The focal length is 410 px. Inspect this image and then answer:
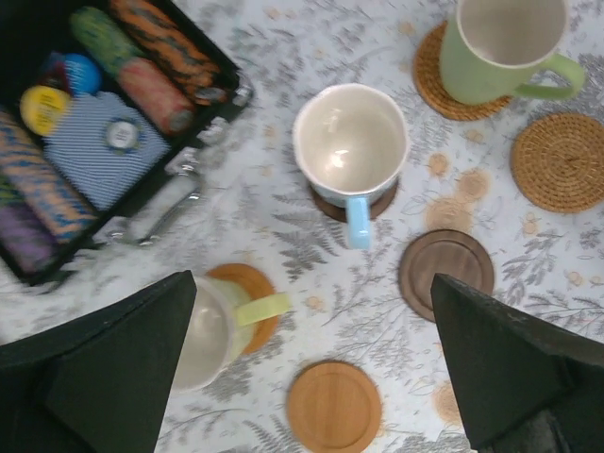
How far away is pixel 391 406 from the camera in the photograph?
1.242 feet

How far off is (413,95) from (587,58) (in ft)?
0.571

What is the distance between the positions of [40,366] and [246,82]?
0.362m

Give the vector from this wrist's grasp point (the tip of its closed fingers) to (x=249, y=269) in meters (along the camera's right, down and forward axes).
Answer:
(-0.055, 0.022, 0.254)

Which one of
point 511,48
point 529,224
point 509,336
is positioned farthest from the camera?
point 529,224

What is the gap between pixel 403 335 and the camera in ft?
1.260

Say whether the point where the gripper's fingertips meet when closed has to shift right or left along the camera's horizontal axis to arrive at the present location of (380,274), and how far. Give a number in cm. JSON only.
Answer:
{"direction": "right", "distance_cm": 7.3}

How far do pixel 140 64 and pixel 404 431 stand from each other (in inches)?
17.04

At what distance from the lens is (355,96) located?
0.296 m

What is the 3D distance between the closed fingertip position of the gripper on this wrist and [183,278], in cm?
4.5

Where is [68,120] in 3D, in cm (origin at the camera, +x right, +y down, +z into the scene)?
(-23.6, -10.7, 41.7)

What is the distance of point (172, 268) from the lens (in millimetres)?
418

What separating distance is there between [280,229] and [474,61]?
225 millimetres

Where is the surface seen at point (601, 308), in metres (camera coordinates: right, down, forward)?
(0.280, 0.076, 0.365)

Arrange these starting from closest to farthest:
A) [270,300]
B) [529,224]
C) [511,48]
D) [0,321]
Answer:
[270,300] → [511,48] → [529,224] → [0,321]

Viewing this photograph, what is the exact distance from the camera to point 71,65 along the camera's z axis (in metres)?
0.432

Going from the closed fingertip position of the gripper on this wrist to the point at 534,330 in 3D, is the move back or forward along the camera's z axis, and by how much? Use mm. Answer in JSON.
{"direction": "back", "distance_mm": 61}

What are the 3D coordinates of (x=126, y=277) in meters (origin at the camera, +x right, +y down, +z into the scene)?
(-0.180, 0.053, 0.423)

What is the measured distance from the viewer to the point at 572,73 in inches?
11.74

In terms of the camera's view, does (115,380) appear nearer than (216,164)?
Yes

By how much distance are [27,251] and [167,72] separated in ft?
0.712

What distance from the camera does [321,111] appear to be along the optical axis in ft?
0.981

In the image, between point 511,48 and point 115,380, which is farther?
point 511,48

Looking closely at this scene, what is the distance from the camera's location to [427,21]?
0.413 m

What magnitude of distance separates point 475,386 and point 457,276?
0.949 feet

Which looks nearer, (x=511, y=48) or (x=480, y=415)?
(x=480, y=415)

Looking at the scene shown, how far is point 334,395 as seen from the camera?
14.98 inches
